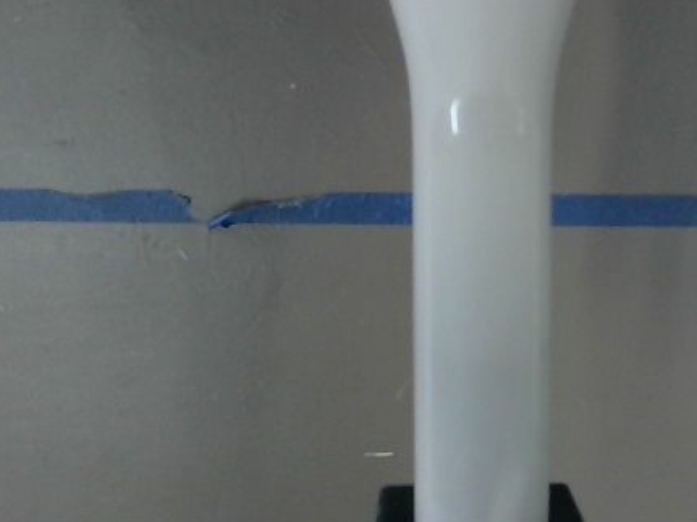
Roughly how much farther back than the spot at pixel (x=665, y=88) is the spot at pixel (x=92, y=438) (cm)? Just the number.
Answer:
6.6
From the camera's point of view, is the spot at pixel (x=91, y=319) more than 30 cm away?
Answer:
nope
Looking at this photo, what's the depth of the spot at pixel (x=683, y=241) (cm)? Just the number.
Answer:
21.1
